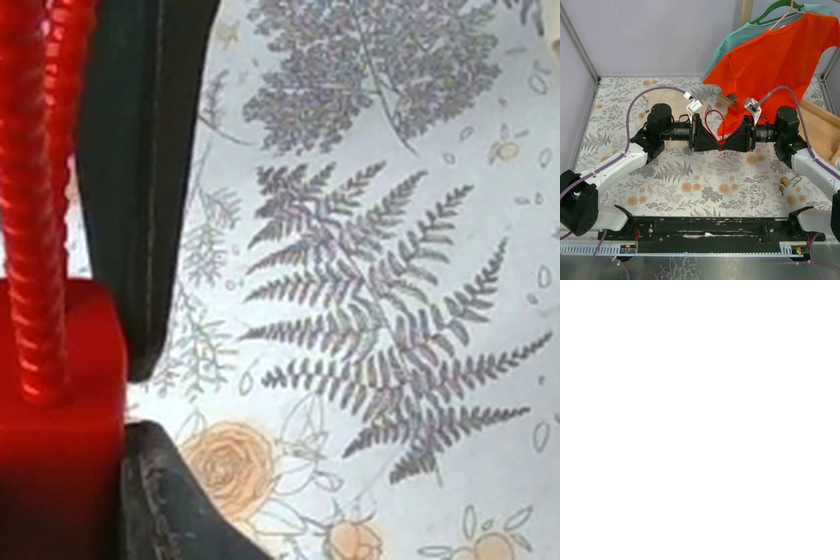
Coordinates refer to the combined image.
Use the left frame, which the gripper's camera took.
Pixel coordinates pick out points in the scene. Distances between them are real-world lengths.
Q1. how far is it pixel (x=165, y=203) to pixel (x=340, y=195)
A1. ~320 mm

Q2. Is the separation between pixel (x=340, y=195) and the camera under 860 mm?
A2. Yep

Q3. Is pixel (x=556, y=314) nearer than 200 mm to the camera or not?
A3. Nope

